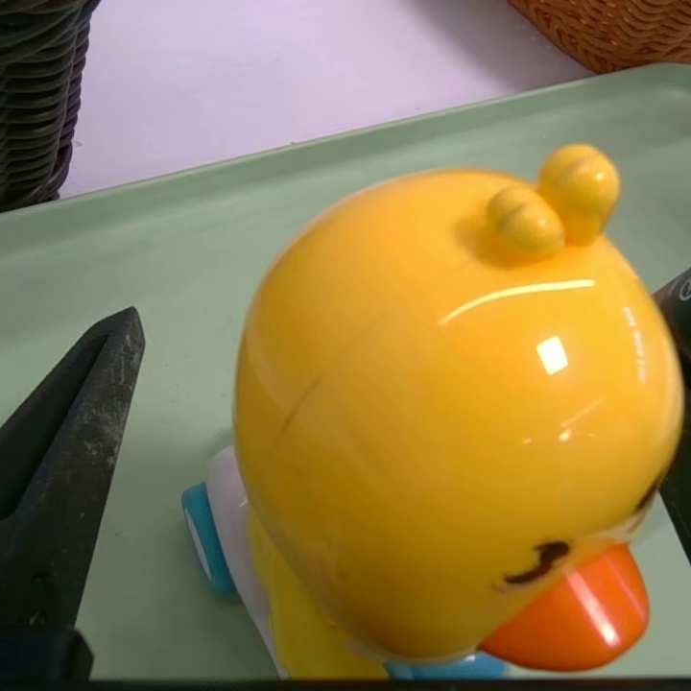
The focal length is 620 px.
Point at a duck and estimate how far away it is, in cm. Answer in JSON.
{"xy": [446, 413], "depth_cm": 5.5}
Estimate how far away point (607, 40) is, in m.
0.304
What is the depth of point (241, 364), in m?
0.073
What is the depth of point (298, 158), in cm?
23.5
